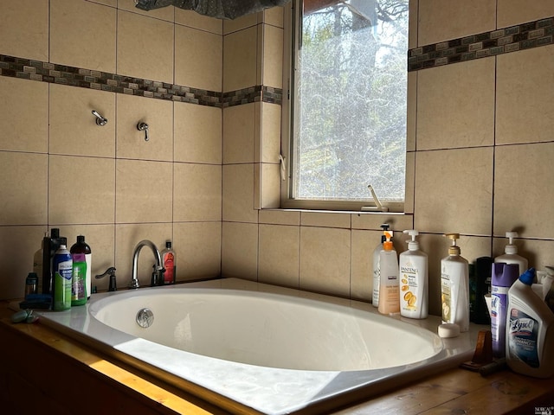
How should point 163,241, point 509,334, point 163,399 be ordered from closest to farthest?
1. point 163,399
2. point 509,334
3. point 163,241

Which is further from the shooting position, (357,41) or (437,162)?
(357,41)

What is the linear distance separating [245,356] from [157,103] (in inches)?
50.4

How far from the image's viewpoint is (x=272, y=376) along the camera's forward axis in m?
1.29

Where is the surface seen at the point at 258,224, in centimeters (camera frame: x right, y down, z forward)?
(-9, 9, 273)

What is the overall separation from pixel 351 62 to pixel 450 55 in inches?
24.1

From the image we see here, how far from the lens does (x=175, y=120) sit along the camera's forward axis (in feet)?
8.95

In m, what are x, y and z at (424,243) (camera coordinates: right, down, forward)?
(0.55, 0.13, 2.02)

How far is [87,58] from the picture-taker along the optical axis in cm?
240

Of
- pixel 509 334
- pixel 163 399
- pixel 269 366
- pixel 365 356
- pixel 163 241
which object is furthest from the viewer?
pixel 163 241

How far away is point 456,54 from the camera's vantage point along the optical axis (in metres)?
1.93

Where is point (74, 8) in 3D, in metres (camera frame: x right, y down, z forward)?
(-0.88, -0.87, 2.36)

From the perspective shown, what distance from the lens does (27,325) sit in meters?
1.86

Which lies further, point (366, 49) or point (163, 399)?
point (366, 49)

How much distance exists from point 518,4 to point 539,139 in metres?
0.45

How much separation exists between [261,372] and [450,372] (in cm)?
51

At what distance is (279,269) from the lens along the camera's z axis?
2.63 metres

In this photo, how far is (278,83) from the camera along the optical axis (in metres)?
2.78

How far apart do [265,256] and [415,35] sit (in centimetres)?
125

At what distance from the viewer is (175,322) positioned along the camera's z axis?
2.41 m

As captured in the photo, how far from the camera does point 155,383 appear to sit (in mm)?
1312

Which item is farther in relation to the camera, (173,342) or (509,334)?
(173,342)

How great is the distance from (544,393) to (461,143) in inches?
36.4
